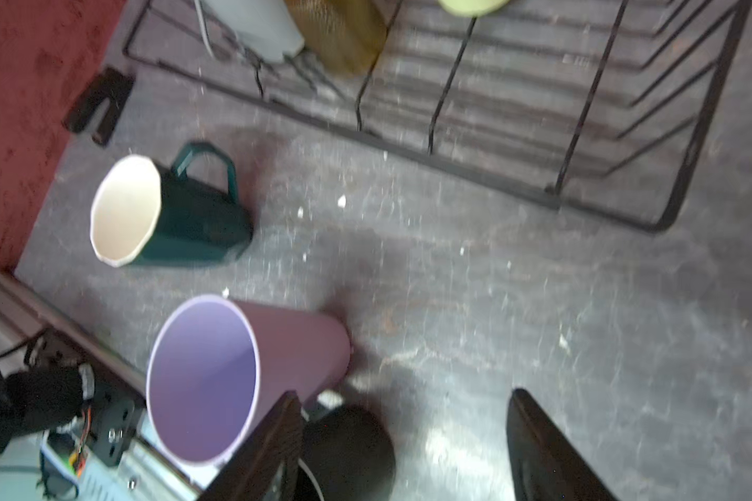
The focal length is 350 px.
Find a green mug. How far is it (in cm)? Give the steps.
Location: (161, 217)
Opposite edges: (157, 163), (178, 266)
Size in the image = √((178 - 157)² + (266 - 163)²) = 105 px
Real size ≈ 8.3 cm
Depth = focal length × real size / size in the image = 350 × 8.3 / 105 = 27.7 cm
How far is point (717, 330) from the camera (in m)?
0.225
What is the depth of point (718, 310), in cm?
22.7
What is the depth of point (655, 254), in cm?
24.6
